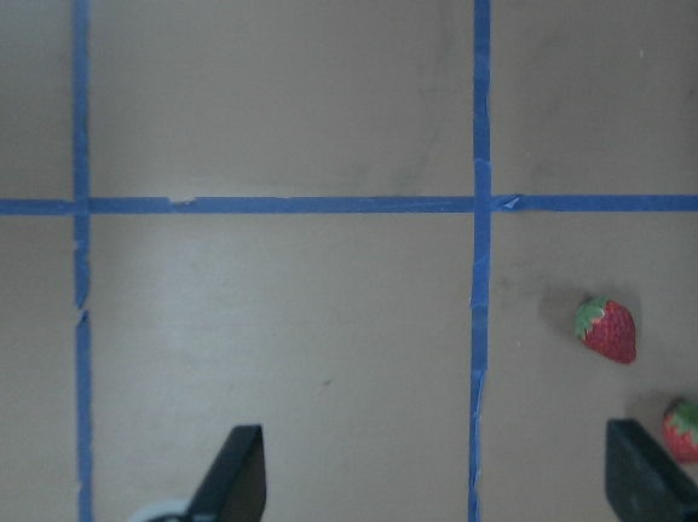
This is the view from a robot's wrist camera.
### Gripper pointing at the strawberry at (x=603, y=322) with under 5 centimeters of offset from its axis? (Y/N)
N

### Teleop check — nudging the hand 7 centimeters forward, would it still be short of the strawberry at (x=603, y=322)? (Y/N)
Y

